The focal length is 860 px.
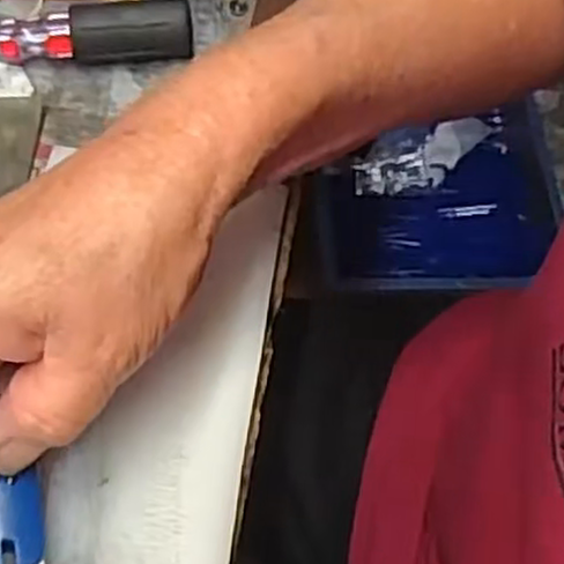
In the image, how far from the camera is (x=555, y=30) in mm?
286

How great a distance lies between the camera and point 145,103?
0.233 m

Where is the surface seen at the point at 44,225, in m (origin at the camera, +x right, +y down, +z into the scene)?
(-0.059, -0.014, 0.205)

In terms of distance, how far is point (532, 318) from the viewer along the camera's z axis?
0.260 metres

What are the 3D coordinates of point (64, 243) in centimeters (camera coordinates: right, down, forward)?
(-5.3, -0.9, 20.4)

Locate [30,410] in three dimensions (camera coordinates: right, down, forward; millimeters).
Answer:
(-65, 33, 214)

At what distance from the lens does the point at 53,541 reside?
24.8 cm

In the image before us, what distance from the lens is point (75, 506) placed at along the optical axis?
253 mm

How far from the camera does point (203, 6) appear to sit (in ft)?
1.260

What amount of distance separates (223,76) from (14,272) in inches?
3.06

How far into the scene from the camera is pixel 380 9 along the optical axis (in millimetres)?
257

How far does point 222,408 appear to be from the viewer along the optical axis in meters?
0.278

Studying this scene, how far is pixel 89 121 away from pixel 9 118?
1.26 inches

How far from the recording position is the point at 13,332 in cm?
20.2
